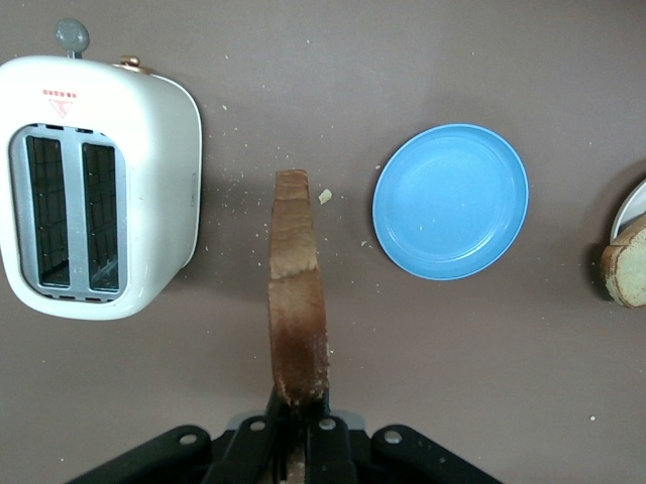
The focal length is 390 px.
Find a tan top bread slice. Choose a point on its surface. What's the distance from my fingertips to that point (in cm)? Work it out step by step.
Where the fingertips would meet: pixel (301, 394), depth ~ 16.4 cm
Tan top bread slice: pixel (297, 307), depth ~ 13.1 cm
Forward = object depth - fingertip depth = 13.1 - 16.4 = -3.3 cm
Right of the fingertips ~ 0.1 cm
Down from the fingertips ~ -4.2 cm
Total distance = sqrt(forward**2 + right**2 + down**2) = sqrt((-3.3)**2 + 0.1**2 + (-4.2)**2) = 5.3 cm
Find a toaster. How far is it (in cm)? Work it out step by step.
Position in the image: (102, 138)
Edges: (100, 63), (100, 319)
Size in pixels = 319 - 63 = 256 px
Actual size ~ 21.4 cm
Depth = focal length * actual size / size in pixels = 390 * 21.4 / 256 = 32.6 cm
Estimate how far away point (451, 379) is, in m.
0.595
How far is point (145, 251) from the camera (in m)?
0.338
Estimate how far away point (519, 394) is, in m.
0.612
